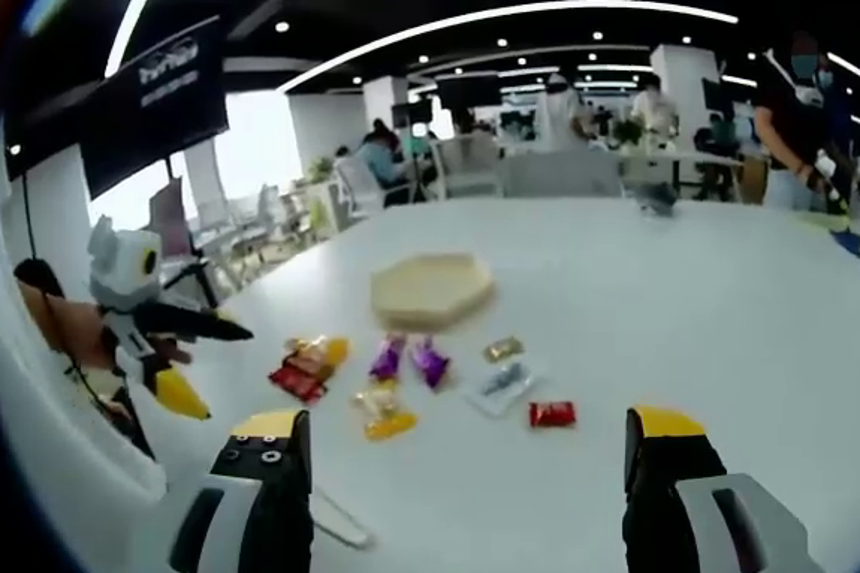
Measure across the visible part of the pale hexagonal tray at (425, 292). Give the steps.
Physical span ≈ 19.7 cm
Edge pixels: (371, 295), (492, 289)
Apparent span = √((492 − 371)² + (295 − 289)²) = 121 px
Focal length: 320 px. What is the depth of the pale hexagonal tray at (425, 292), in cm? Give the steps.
Depth = focal length × physical span / apparent span = 320 × 19.7 / 121 = 52.1 cm
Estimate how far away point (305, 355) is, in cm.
37.8
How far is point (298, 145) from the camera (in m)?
4.810
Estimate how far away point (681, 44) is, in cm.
349.3
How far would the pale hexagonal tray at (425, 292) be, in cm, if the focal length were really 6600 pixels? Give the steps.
Depth = focal length × physical span / apparent span = 6600 × 19.7 / 121 = 1074.5 cm
